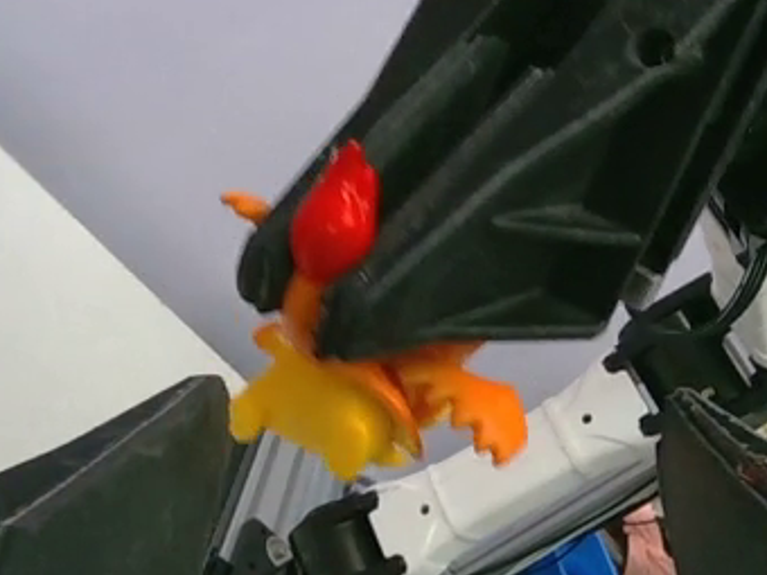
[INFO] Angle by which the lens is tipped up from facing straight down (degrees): 71
